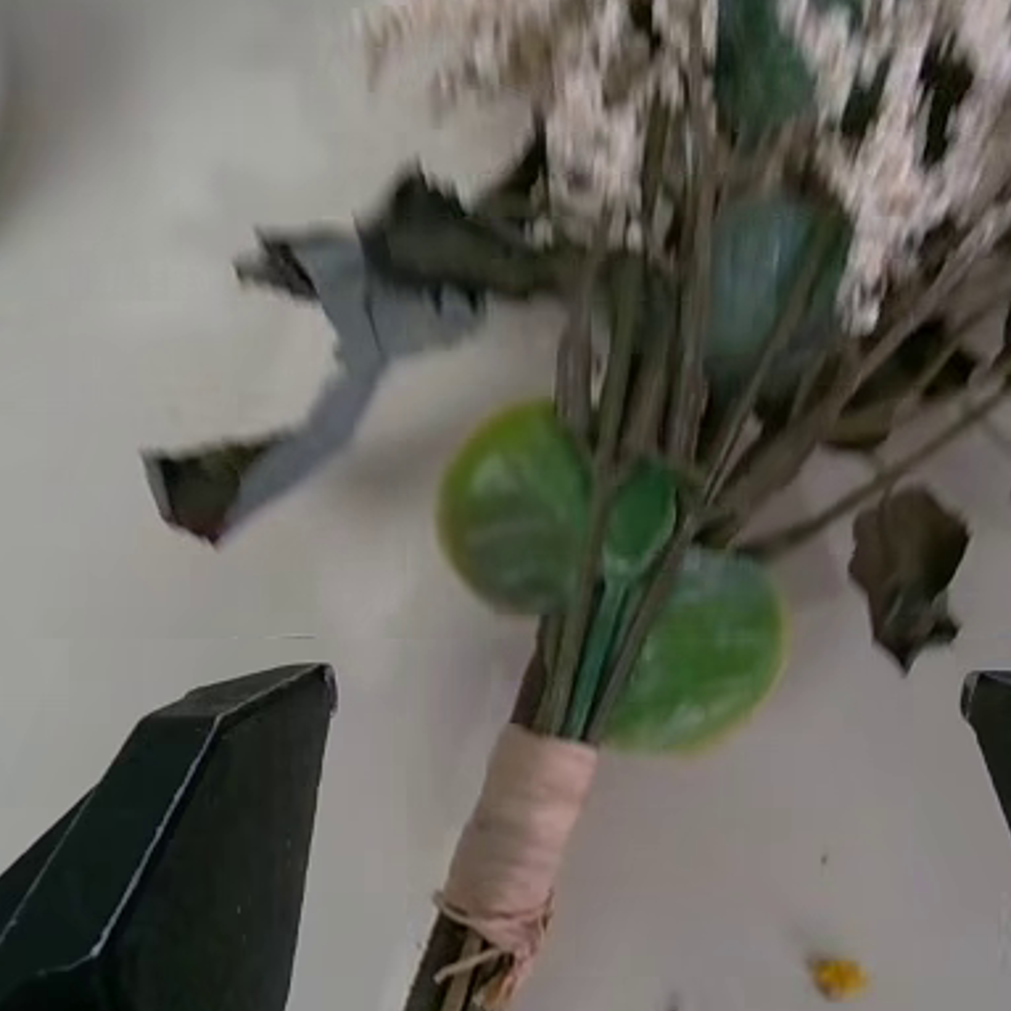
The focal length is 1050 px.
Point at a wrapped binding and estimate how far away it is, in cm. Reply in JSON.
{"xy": [510, 848], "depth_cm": 13.5}
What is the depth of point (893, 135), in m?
0.130
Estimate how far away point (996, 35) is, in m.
0.130
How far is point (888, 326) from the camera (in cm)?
14.3
